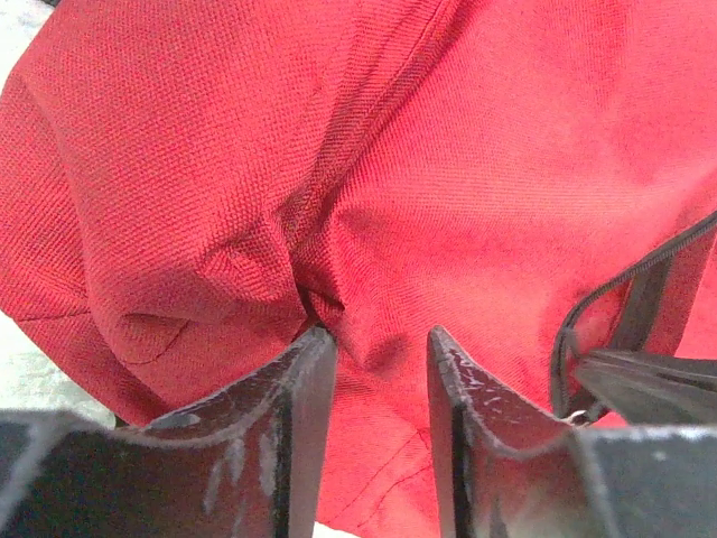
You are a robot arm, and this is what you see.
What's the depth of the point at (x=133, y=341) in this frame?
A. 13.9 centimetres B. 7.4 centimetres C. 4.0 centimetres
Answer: A. 13.9 centimetres
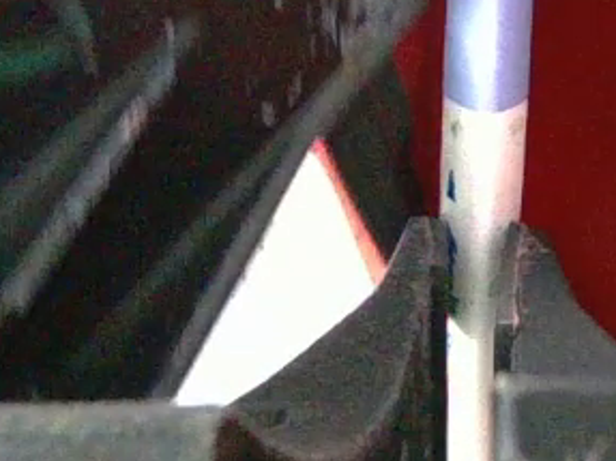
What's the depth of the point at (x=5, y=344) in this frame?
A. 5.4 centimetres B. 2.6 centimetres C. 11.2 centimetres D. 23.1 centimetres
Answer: C. 11.2 centimetres
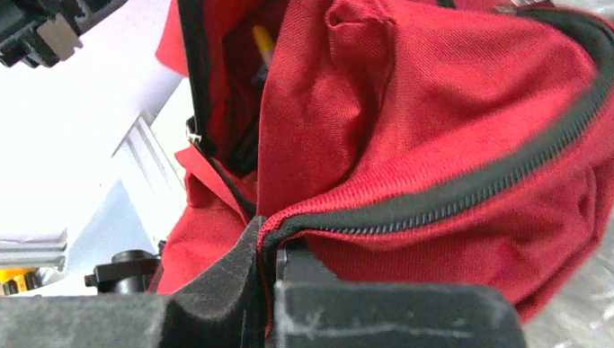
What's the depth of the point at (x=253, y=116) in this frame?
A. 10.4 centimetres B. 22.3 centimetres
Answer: B. 22.3 centimetres
